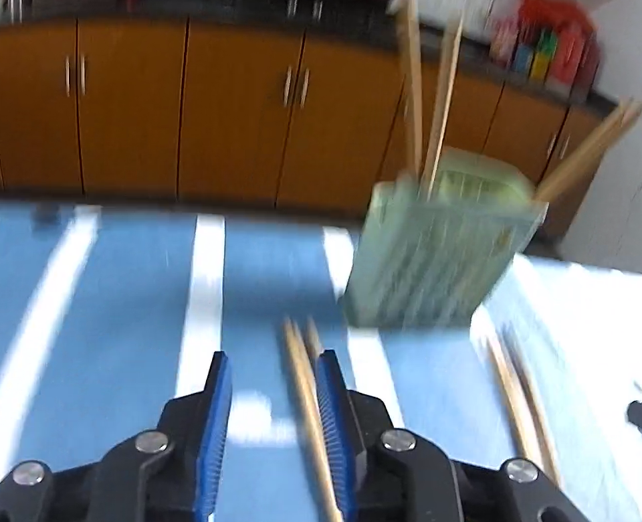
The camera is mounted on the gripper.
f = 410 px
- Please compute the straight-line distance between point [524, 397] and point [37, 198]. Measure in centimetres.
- 175.8 centimetres
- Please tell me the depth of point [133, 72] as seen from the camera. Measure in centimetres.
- I'd estimate 117.4 centimetres.
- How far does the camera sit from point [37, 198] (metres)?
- 1.388 metres or so.
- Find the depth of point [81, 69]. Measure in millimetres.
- Around 1117 millimetres.
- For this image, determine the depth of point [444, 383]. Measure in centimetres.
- Looks like 32.8 centimetres.
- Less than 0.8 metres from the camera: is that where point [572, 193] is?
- no
